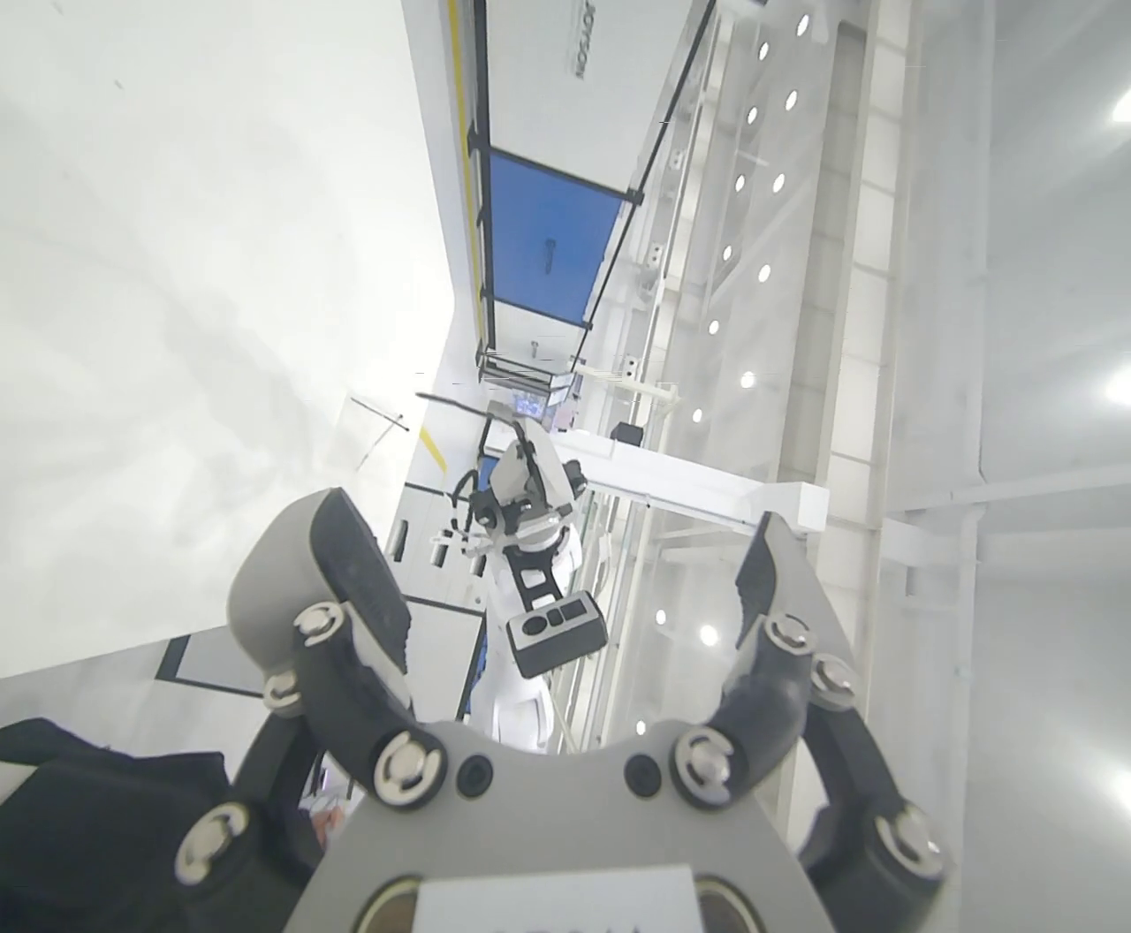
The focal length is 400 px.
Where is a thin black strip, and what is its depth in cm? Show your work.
Pixel: (630, 195)
Endpoints: (490, 152), (642, 199)
Apparent size = √((642 − 490)² + (199 − 152)²) = 159 px
Physical size ≈ 86.8 cm
Depth = focal length × physical size ÷ apparent size = 400 × 86.8 ÷ 159 = 218.4 cm
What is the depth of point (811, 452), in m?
4.052
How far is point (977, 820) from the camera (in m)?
2.354
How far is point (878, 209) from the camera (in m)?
3.630
